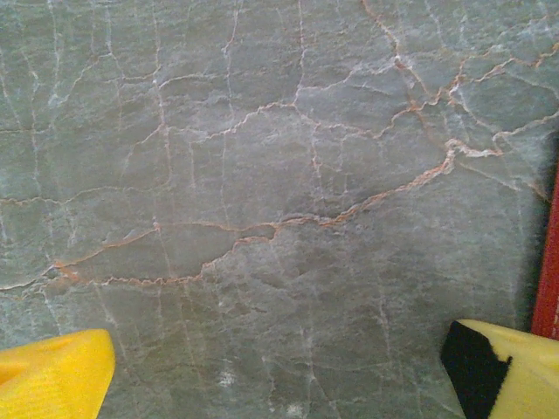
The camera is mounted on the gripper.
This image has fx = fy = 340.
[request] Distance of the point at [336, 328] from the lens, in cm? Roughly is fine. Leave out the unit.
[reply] 10
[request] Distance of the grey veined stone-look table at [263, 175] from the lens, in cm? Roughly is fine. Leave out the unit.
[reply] 10
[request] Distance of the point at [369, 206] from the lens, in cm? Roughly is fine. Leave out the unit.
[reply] 10
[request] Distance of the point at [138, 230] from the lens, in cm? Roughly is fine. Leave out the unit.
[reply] 11
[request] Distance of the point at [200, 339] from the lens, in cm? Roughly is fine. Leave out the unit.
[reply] 10
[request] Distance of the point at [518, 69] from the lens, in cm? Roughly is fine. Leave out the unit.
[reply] 9
